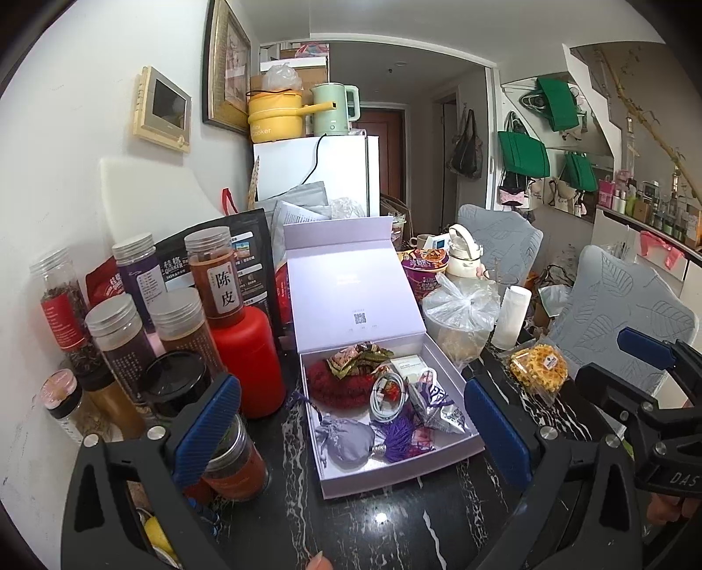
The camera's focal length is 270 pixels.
Q: Pixel (542, 413) — depth?
1: 25.9 inches
2: 13.0 inches
A: 2
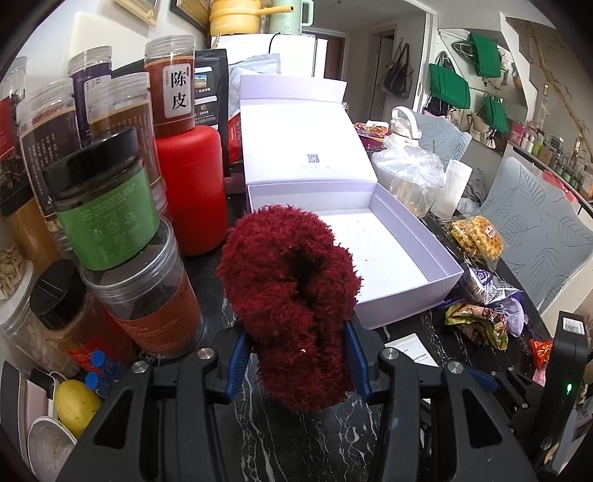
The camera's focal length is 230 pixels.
Q: Pixel (184, 332) — depth?
1: 3.1 inches
2: 6.8 inches
A: 2
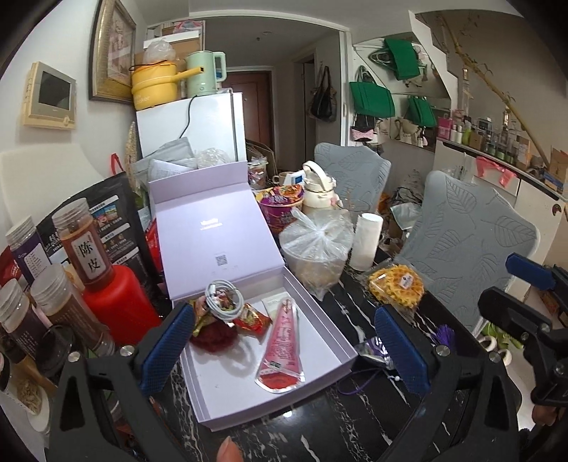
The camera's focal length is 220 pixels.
Q: Pixel (232, 168) — depth?
1: 3.8 inches
2: 8.3 inches
3: 18.3 inches
4: 1.7 inches
A: 3
